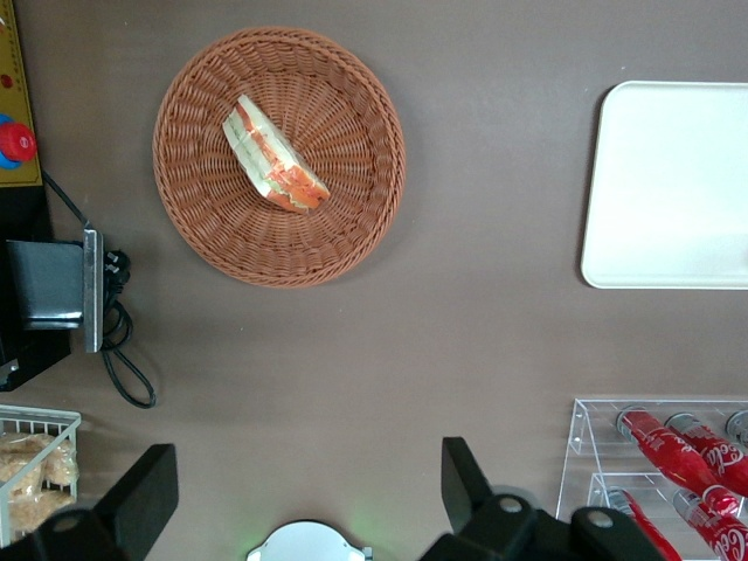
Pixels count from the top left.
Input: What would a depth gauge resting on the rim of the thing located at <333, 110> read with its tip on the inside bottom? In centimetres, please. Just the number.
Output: 4
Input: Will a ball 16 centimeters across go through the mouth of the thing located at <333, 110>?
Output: Yep
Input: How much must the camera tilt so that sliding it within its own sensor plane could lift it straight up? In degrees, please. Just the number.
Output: 76
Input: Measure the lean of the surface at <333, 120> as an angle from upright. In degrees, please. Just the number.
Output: 89
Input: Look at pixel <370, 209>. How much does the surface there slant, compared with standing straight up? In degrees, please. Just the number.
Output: 38
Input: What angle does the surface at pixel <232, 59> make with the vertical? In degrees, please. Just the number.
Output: 30
